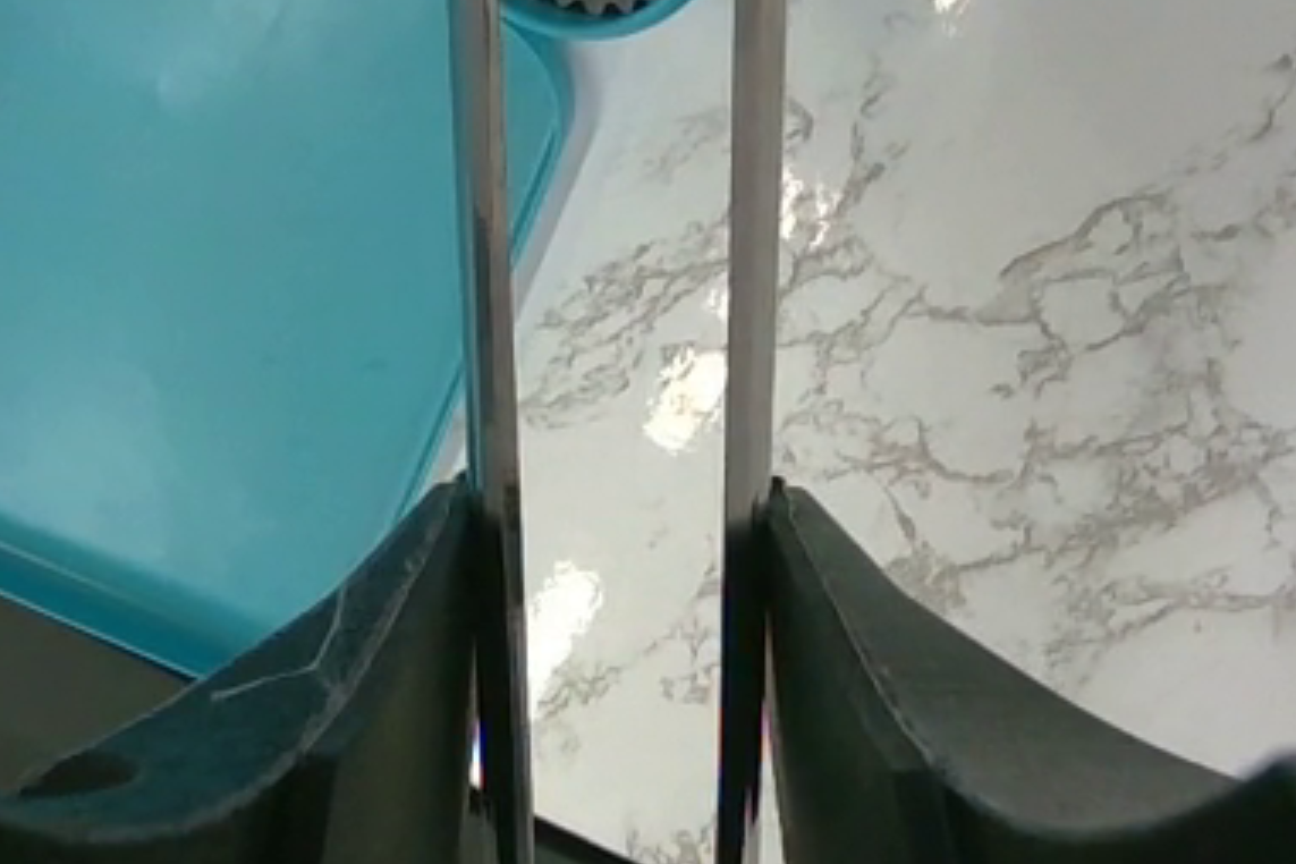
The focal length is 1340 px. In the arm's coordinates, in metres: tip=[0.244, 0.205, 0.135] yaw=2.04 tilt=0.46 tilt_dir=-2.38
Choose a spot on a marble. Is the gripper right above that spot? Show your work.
Marble: at (1260, 198)
Going straight down, the gripper lands at: (712, 173)
Offset right in the picture: about 0.103 m
Offset up in the picture: about -0.001 m
Picture right, in the arm's axes = (cos(yaw), sin(yaw)) = (cos(2.04), sin(2.04)) = (-0.452, 0.892)
Picture up, in the arm's axes = (-sin(yaw), cos(yaw)) = (-0.892, -0.452)
Move = offset right * picture right + offset up * picture up = 0.103 * (-0.452, 0.892) + (-0.001) * (-0.892, -0.452) = (-0.046, 0.092) m
Target = tip + move = (0.244, 0.205) + (-0.046, 0.092) = (0.198, 0.297) m
Distance to move = sqrt((-0.046)^2 + 0.092^2) = 0.103 m
Lined up (within 0.02 m)? 0.103 >= 0.02, so no
